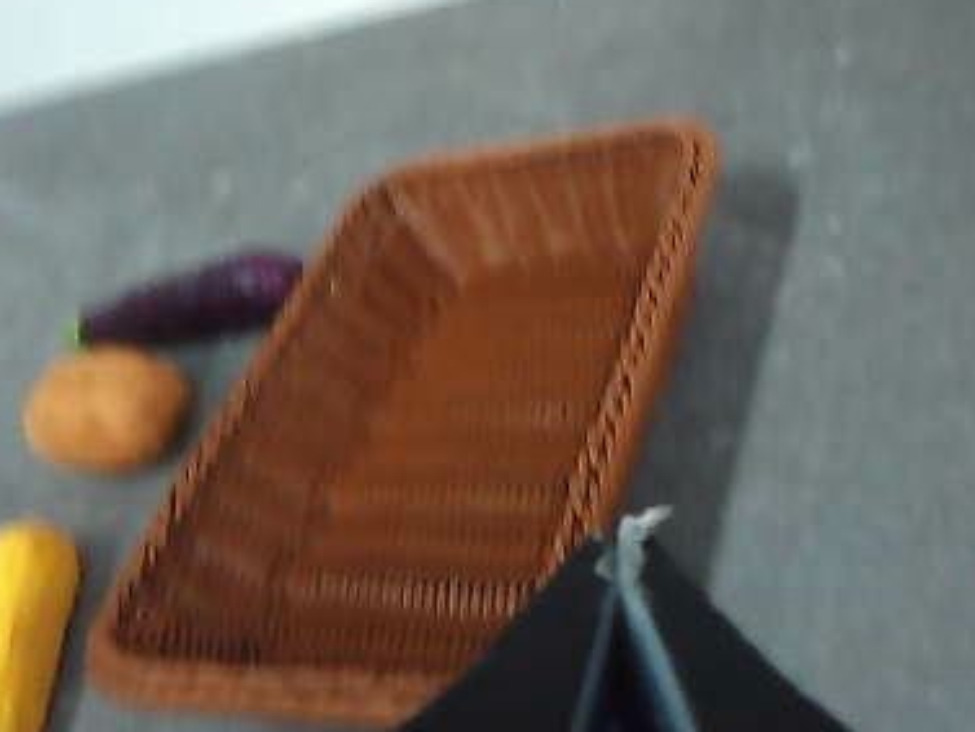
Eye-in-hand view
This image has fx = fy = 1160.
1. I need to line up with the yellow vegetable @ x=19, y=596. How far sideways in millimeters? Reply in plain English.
Looks like 256mm to the left.
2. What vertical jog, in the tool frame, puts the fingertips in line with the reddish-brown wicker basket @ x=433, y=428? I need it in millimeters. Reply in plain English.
Shift 154mm down.
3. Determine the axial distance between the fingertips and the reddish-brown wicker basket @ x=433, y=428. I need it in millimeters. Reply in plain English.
About 353mm, forward only.
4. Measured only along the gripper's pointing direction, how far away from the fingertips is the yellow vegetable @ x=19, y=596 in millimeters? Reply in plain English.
Around 303mm forward.
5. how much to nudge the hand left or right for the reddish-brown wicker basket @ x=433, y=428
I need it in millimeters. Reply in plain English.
88mm to the left, approximately.
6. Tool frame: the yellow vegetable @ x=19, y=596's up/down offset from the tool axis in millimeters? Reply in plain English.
Just 207mm down.
